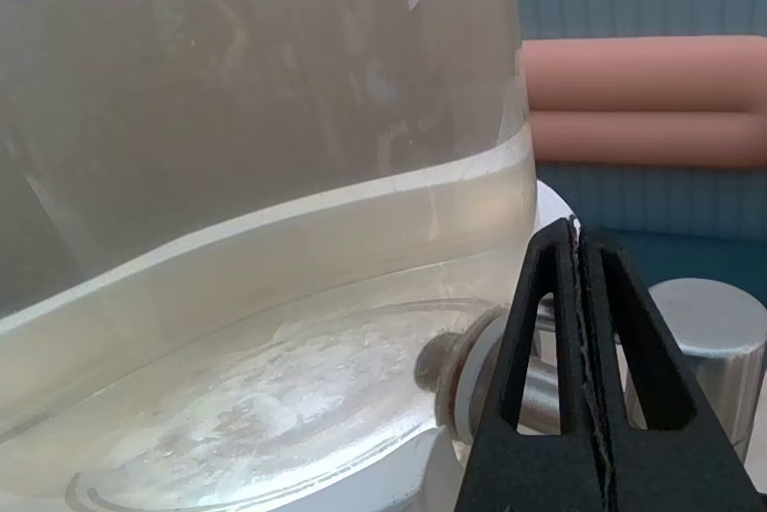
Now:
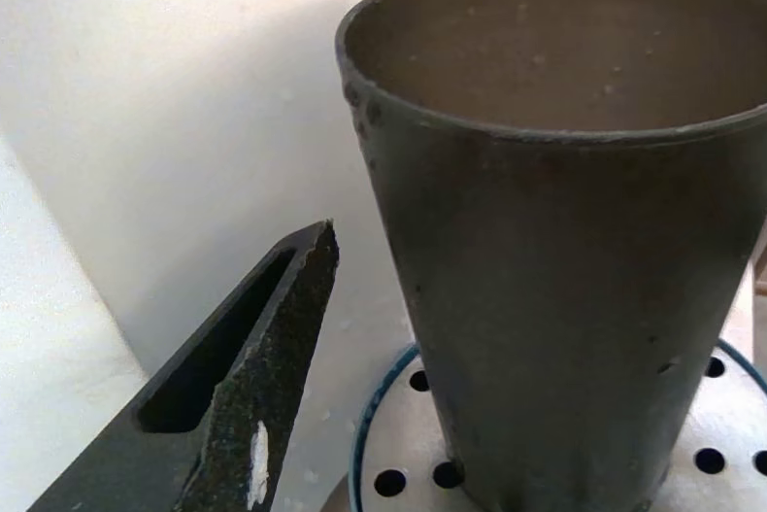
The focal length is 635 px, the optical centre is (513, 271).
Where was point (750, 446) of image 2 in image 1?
out of view
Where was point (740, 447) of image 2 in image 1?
out of view
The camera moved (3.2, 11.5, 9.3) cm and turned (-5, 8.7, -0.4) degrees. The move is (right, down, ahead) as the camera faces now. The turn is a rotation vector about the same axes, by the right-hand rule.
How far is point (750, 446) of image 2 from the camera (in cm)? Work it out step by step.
Same point in image 1: out of view, so can't triangulate
Depth by eye ≈ 18.9 cm
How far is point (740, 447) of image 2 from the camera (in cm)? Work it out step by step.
Same point in image 1: out of view, so can't triangulate
Depth by eye ≈ 18.9 cm
